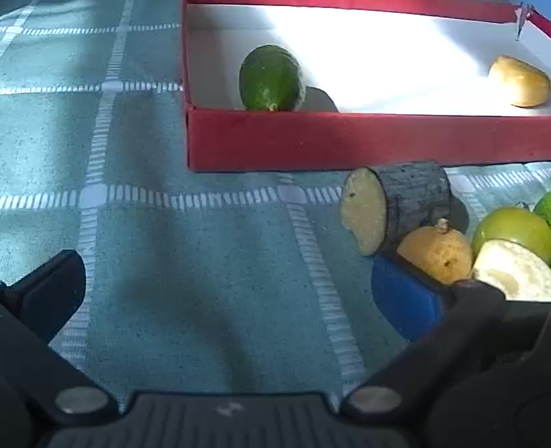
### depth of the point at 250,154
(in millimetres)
224 mm.

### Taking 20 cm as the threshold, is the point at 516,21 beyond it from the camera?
Yes.

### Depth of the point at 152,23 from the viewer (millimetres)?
365 mm.

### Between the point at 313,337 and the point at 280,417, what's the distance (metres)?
0.107 m.

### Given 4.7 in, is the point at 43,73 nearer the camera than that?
No.

